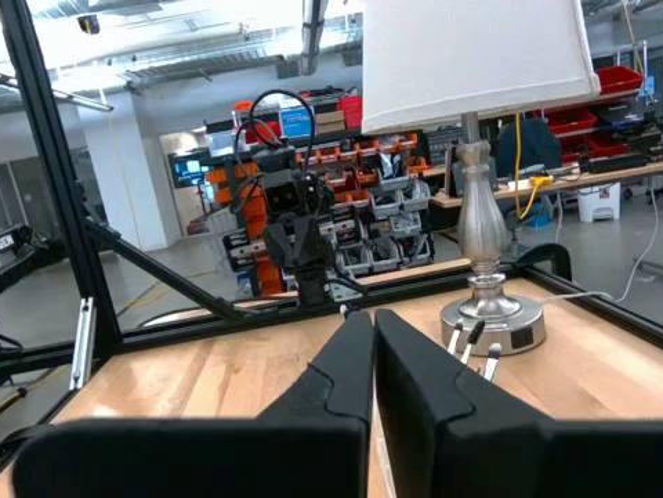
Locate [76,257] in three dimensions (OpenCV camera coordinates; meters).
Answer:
(-0.412, 0.015, 0.709)

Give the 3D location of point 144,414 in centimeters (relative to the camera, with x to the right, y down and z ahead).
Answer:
(-22.8, 20.1, 53.4)

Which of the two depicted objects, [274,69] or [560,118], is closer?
[560,118]

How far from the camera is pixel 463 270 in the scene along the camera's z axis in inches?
31.98

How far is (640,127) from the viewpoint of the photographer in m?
2.677

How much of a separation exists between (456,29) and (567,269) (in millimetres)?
513

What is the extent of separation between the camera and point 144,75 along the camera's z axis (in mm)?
4831

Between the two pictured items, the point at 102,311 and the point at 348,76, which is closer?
the point at 102,311

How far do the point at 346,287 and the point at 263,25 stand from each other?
14.779 ft

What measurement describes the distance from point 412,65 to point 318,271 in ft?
1.292

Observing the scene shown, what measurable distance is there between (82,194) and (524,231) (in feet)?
11.427

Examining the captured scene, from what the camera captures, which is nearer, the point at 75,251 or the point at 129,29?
the point at 75,251

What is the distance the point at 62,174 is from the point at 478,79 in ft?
2.029

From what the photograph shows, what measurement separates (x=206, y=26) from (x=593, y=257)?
4141 mm

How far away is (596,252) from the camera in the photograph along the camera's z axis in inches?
130.83

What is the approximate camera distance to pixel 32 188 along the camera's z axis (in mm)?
4716

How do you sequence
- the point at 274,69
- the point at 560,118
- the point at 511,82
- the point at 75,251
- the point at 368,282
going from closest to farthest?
the point at 511,82 < the point at 75,251 < the point at 368,282 < the point at 560,118 < the point at 274,69

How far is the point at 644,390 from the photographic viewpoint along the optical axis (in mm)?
414

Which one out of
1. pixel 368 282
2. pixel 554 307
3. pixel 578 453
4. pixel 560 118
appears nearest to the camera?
pixel 578 453

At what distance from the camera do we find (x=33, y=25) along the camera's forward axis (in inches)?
26.02

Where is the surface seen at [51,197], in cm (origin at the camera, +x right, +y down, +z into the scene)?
(-43.9, -8.1, 68.9)

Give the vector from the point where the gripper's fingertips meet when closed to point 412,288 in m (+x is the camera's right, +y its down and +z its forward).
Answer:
(0.129, 0.049, 0.660)

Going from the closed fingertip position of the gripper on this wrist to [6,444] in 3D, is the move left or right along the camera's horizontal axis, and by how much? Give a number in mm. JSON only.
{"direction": "left", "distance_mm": 390}

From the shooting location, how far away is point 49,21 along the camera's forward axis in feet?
12.831

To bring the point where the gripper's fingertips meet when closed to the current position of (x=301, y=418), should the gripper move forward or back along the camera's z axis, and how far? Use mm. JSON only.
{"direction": "back", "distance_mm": 52}

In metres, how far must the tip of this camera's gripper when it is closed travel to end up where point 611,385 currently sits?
0.428

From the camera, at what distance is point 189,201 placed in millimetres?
5130
